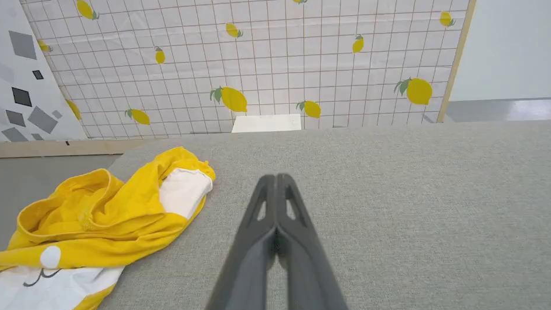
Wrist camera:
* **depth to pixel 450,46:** 84.4 centimetres
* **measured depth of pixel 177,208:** 27.3 centimetres
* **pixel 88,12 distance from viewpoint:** 79.4 centimetres
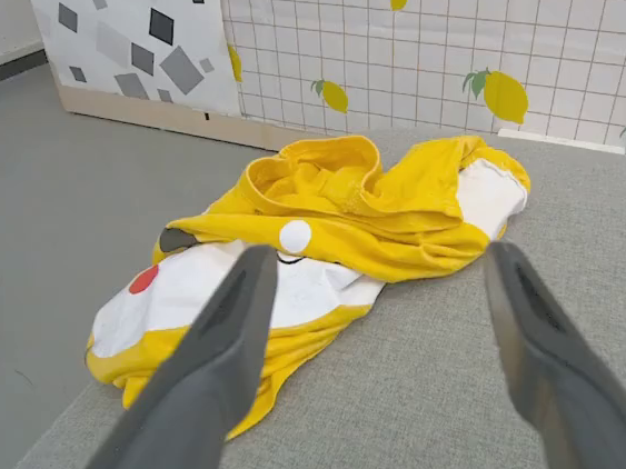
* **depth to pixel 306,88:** 112.1 centimetres
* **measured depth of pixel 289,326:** 27.6 centimetres
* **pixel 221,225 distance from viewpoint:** 31.9 centimetres
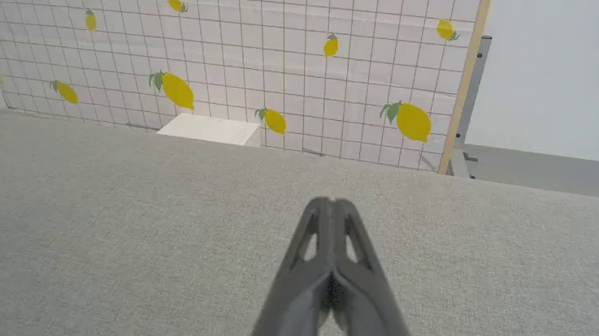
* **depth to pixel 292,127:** 101.8 centimetres
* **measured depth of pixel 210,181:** 40.7 centimetres
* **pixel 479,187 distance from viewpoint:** 42.6 centimetres
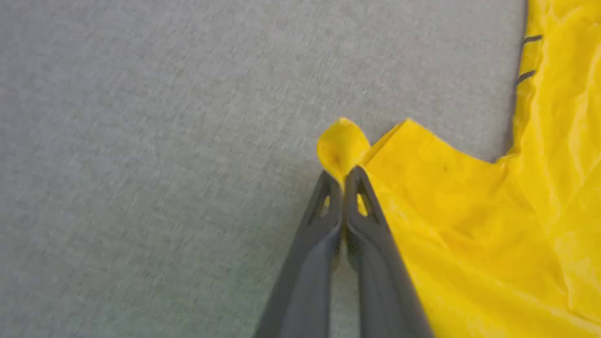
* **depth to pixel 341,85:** 16.4 centimetres
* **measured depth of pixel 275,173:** 14.5 centimetres
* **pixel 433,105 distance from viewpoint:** 17.1 centimetres
